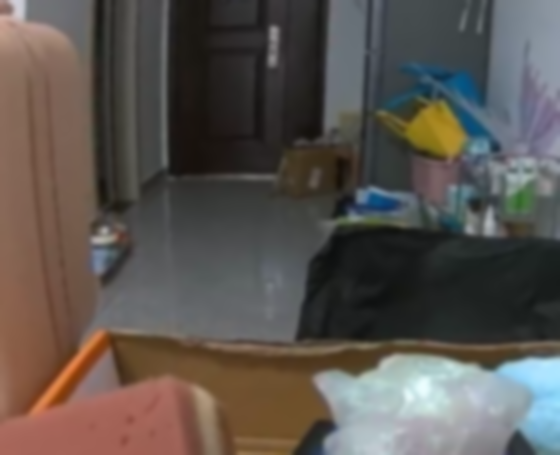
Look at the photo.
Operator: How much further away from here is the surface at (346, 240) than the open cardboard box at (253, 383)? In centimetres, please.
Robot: 80 cm.
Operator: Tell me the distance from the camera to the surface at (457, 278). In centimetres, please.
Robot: 107 cm.
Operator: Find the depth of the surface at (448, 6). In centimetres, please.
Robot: 267 cm.
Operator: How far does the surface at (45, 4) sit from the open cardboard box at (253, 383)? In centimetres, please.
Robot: 267 cm.
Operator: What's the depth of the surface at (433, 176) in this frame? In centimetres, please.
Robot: 248 cm.
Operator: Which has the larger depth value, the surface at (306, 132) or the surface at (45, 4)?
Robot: The surface at (306, 132).
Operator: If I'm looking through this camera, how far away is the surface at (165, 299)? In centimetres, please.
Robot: 260 cm.
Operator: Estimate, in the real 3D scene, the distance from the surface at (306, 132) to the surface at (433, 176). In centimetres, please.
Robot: 229 cm.
